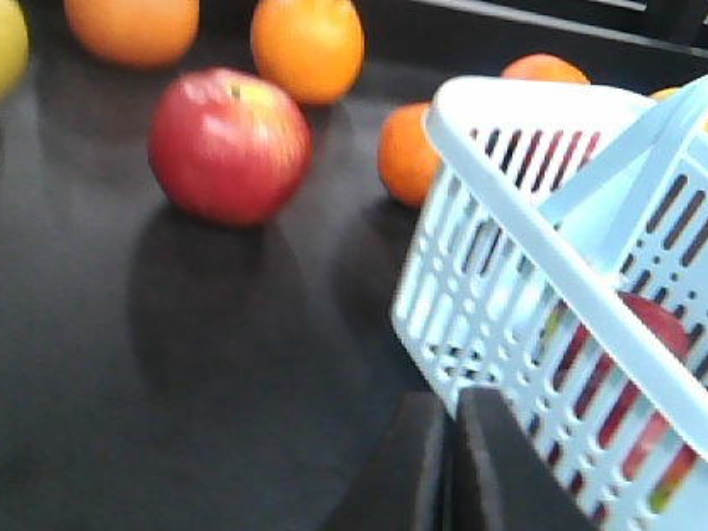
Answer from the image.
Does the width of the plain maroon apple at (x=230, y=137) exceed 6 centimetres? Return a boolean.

true

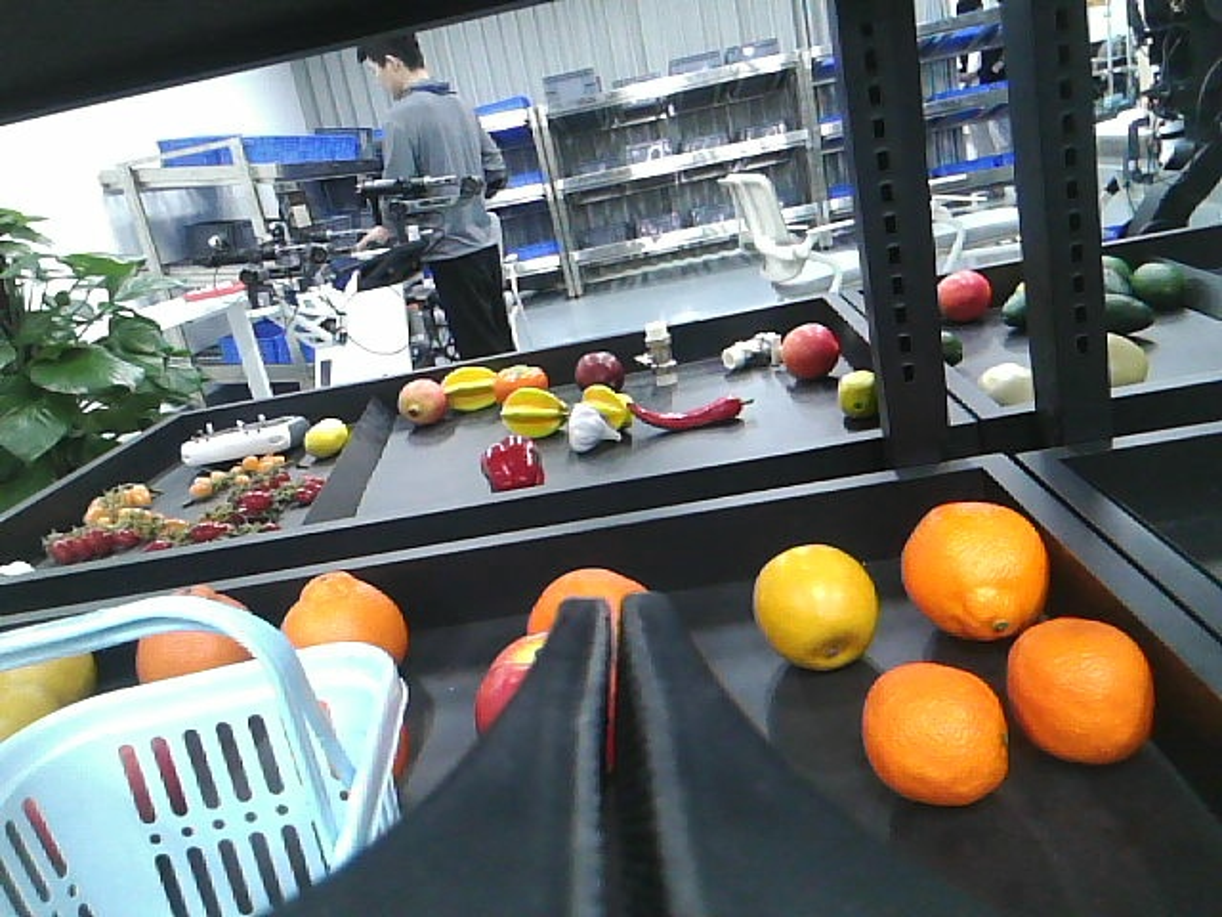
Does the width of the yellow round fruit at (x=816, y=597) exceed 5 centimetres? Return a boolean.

true

